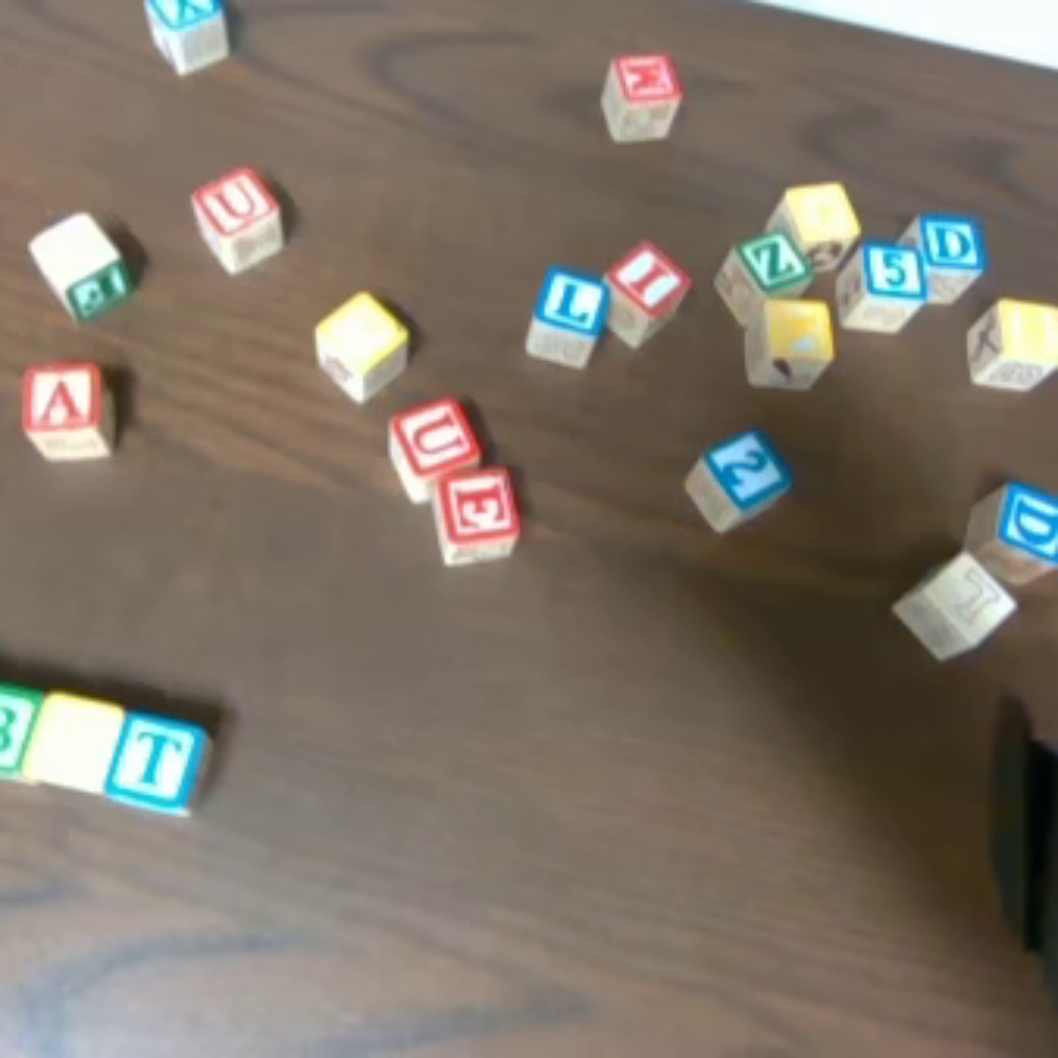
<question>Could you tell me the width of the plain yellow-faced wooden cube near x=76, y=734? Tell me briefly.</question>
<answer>Approximately 31 mm.</answer>
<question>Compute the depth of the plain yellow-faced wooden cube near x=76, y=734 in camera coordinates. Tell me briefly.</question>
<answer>Roughly 373 mm.</answer>
